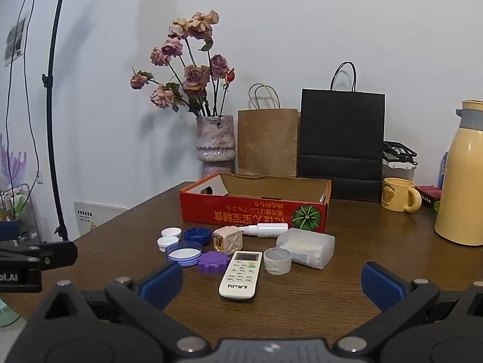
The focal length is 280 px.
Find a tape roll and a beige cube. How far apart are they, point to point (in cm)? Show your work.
Tape roll: pixel (278, 260), depth ≈ 41.2 cm
Beige cube: pixel (227, 238), depth ≈ 46.4 cm
Difference across the image ≈ 9.0 cm
Depth difference = 46.4 - 41.2 = 5.2 cm
Total distance = √(difference across the image² + depth difference²) = √(9.0² + 5.2²) = 10.4 cm
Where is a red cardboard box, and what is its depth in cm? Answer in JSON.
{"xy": [254, 214], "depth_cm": 57.5}
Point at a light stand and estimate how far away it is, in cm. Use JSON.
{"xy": [49, 116], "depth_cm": 71.7}
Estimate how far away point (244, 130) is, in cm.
90.7
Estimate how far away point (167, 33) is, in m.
0.891
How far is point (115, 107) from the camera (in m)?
1.023
